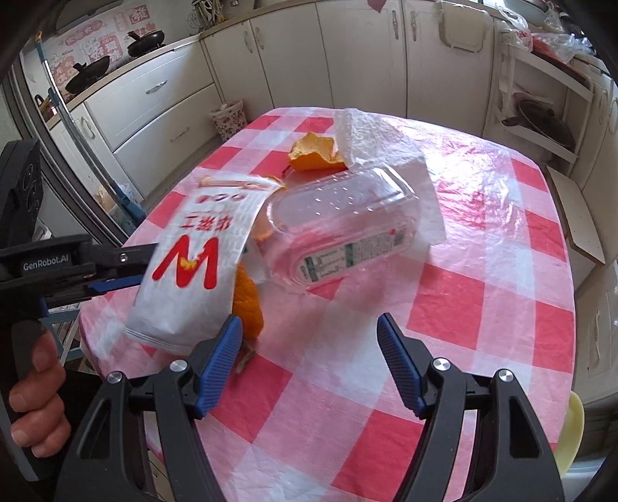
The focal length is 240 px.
Which is at less depth: point [433, 107] or point [476, 89]? Format: JSON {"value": "point [476, 89]"}
Please report the distance between the lens and point [308, 128]. Report lengths in cm. Format: JSON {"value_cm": 32.5}
Point [491, 370] vs point [474, 151]: is the first one nearer the camera? Format: JSON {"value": true}
Could you check which is nearer to the camera, point [296, 84] or point [269, 194]? Format: JSON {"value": "point [269, 194]"}
